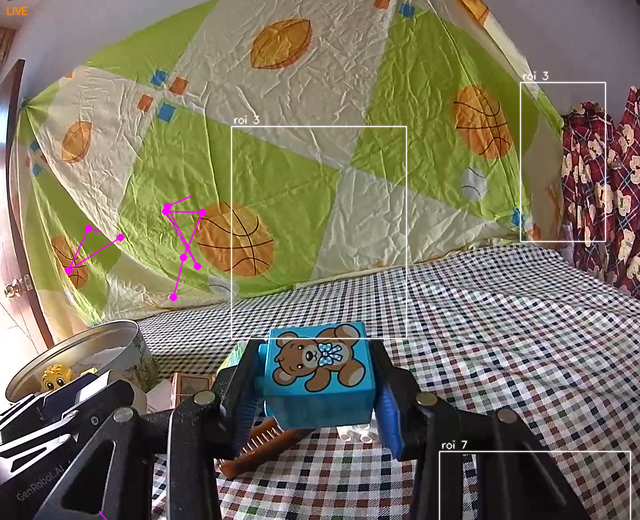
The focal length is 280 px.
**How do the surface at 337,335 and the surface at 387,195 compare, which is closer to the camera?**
Closer: the surface at 337,335

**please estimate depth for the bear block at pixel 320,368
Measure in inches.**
About 3.6 inches.

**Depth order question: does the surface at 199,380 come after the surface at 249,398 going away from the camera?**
yes

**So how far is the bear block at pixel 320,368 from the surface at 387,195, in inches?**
17.9 inches

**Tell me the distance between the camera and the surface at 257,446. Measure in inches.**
6.7 inches.

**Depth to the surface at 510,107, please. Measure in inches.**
17.3 inches.

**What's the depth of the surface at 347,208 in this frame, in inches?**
Somewhere near 20.1 inches.

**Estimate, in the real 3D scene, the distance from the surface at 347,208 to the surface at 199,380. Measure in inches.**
Just about 15.1 inches.

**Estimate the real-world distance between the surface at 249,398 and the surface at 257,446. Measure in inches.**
Looks like 5.1 inches.

